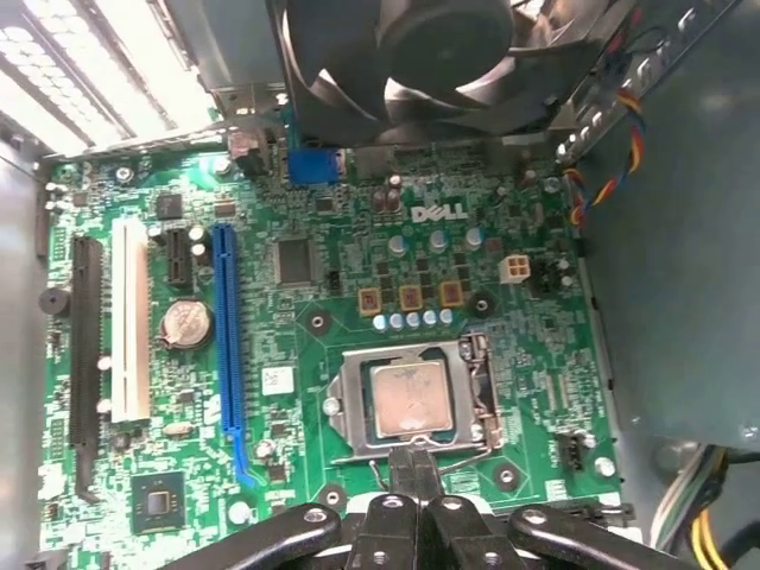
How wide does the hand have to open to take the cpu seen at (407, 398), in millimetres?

Approximately 32 mm

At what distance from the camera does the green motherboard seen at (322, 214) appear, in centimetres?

Approximately 21.8 cm

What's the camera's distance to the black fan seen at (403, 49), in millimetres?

Approximately 124 mm

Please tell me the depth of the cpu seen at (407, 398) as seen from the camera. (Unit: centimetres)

Approximately 19.9 cm

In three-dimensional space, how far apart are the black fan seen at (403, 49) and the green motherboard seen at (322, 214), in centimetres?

Approximately 10.3 cm

